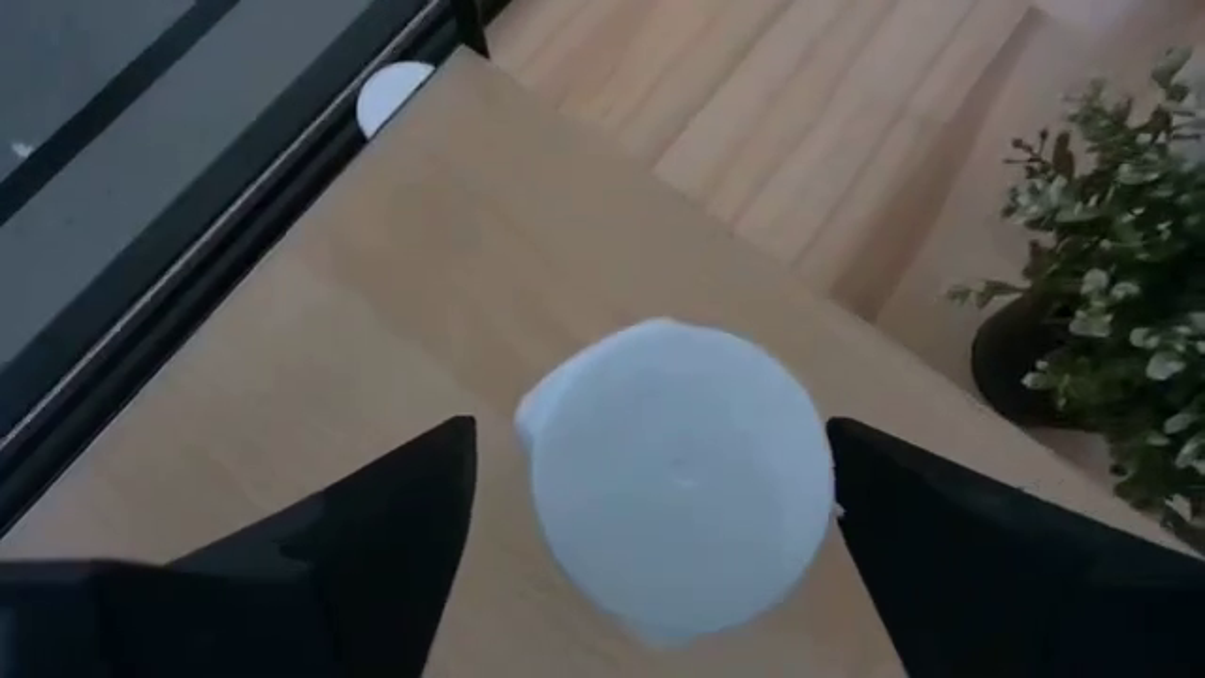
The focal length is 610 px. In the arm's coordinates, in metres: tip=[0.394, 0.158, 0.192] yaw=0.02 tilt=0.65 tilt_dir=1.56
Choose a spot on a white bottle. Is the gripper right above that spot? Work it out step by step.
White bottle: at (673, 479)
Spot straight below the gripper: (662, 450)
Offset right in the image ~ -0.001 m
Offset up in the image ~ -0.007 m
Image right, in the arm's axes = (cos(yaw), sin(yaw)) = (cos(0.02), sin(0.02)) = (1.000, 0.020)
Image up, in the arm's axes = (-sin(yaw), cos(yaw)) = (-0.020, 1.000)
Move = offset right * image right + offset up * image up = -0.001 * (1.000, 0.020) + (-0.007) * (-0.020, 1.000) = (-0.001, -0.007) m
Target = tip + move = (0.394, 0.158) + (-0.001, -0.007) = (0.393, 0.151) m
Distance to move = sqrt((-0.001)**2 + (-0.007)**2) = 0.007 m
Lined up (within 0.02 m)? 0.007 < 0.02, so yes
